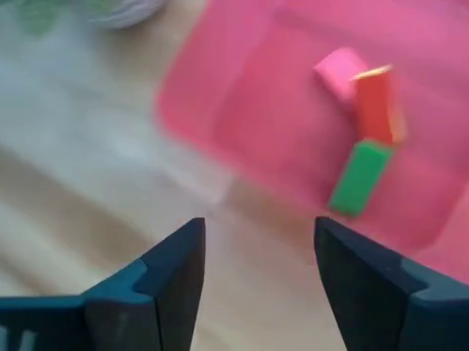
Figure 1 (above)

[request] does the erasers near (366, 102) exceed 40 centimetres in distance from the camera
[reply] no
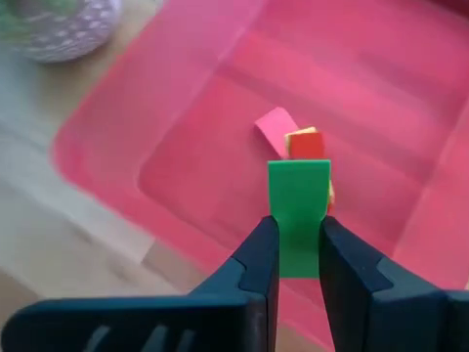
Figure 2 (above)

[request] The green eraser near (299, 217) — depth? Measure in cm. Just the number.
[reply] 9.8
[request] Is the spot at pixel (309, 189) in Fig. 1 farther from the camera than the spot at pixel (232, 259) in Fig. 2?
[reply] yes
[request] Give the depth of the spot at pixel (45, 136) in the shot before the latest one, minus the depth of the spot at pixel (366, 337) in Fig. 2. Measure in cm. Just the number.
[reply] 18.9
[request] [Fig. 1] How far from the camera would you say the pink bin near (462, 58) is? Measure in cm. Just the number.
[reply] 20.4
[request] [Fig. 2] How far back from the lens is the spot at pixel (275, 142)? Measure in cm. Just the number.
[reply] 20.7
